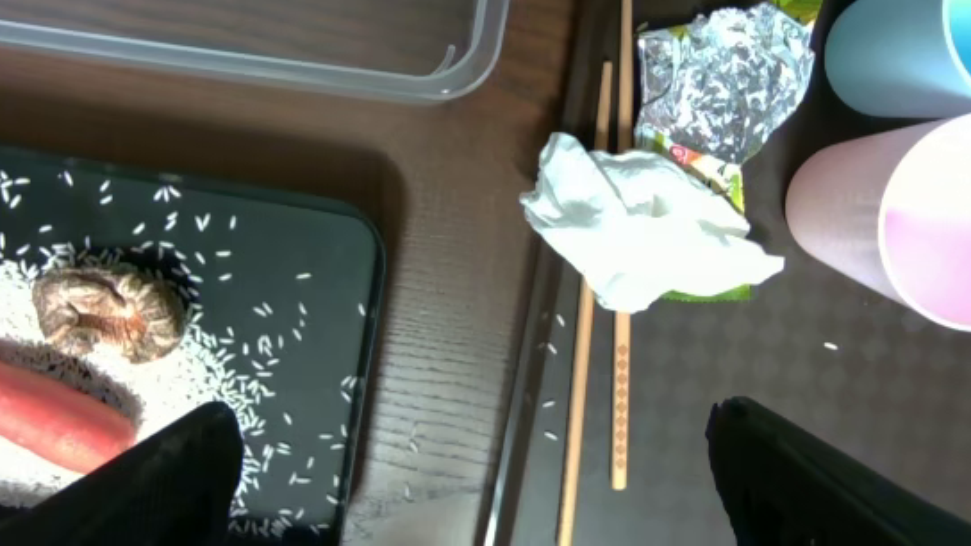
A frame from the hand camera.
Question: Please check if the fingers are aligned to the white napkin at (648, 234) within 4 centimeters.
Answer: no

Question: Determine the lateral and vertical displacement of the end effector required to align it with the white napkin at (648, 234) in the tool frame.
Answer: right: 7.3 centimeters, down: 3.9 centimeters

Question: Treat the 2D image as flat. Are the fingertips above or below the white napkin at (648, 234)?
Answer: below

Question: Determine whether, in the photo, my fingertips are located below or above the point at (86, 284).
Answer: below

